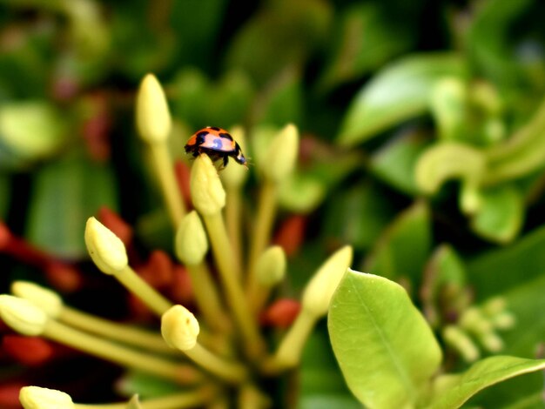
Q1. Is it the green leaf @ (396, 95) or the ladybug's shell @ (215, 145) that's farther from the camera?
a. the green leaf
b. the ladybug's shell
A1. a

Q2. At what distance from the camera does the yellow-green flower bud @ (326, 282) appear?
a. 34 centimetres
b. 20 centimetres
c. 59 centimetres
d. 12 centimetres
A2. d

